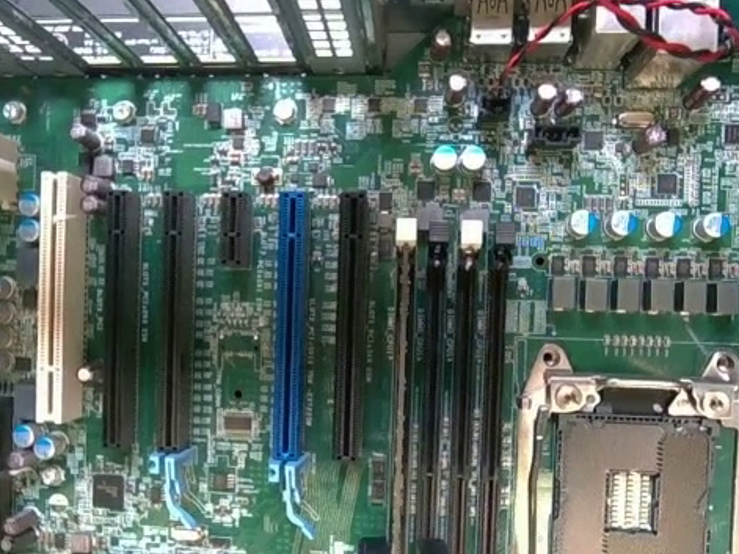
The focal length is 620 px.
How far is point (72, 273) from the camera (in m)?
0.215
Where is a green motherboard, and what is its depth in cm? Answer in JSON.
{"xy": [229, 411], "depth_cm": 22.0}
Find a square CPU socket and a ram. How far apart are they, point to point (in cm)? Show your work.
Square CPU socket: pixel (634, 498), depth ≈ 20.6 cm
Ram: pixel (404, 411), depth ≈ 21.1 cm
Difference in the image plane ≈ 8.2 cm
Depth difference = 21.1 - 20.6 = 0.5 cm
Straight-line distance = √(difference in the image plane² + depth difference²) = √(8.2² + 0.5²) = 8.2 cm
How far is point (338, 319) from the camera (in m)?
0.211
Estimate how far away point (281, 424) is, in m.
0.209
